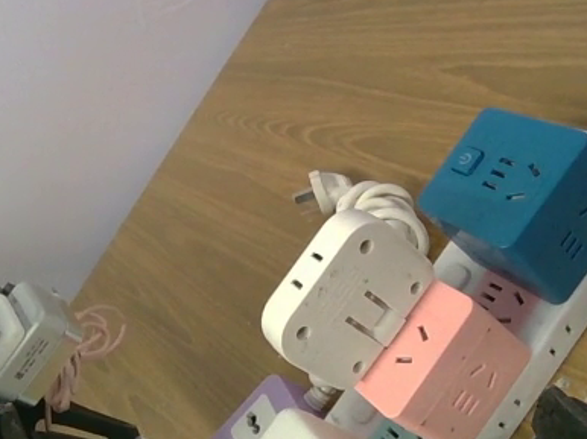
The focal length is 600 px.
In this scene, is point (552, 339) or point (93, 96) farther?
point (93, 96)

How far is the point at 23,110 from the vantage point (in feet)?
2.134

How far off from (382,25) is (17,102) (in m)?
0.399

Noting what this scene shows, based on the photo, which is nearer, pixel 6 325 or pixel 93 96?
pixel 6 325

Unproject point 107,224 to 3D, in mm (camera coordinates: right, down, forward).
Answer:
(-232, 6, 734)

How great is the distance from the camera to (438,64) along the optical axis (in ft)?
1.525

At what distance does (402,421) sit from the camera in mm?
236

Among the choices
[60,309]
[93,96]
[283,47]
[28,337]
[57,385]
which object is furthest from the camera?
[93,96]

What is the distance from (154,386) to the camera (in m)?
0.495

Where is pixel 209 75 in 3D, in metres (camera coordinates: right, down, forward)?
(-0.109, -0.185, 0.767)

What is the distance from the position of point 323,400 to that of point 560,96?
0.784 feet

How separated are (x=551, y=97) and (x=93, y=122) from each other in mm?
512

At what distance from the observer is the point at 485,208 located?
0.837ft

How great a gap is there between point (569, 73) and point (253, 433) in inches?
11.72

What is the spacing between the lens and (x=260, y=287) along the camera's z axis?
47.0 centimetres

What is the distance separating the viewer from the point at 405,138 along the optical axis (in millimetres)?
446

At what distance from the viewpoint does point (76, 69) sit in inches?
26.48

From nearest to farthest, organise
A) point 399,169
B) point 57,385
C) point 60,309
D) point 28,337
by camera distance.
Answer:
point 28,337, point 60,309, point 57,385, point 399,169

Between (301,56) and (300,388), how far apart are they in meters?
0.360

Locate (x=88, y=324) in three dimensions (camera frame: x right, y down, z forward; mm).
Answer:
(-205, 105, 589)

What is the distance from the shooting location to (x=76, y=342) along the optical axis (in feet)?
0.833

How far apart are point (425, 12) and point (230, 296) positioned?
0.290m

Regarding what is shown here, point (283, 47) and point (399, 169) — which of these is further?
point (283, 47)
